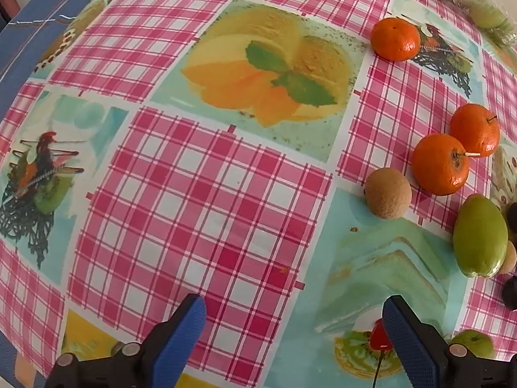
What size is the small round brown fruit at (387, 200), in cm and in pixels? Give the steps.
True size ≈ 2.6 cm
Edge pixels: (386, 167), (389, 219)
Size in pixels = sqrt((389 - 386)^2 + (219 - 167)^2) = 52 px
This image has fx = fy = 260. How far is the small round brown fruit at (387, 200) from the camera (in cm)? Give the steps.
Depth = focal length * true size / size in pixels = 260 * 2.6 / 52 = 13.0 cm
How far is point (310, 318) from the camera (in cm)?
12.7
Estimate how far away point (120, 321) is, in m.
0.11
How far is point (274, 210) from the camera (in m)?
0.13
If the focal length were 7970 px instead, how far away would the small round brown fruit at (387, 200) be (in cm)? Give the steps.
Depth = focal length * true size / size in pixels = 7970 * 2.6 / 52 = 398.5 cm
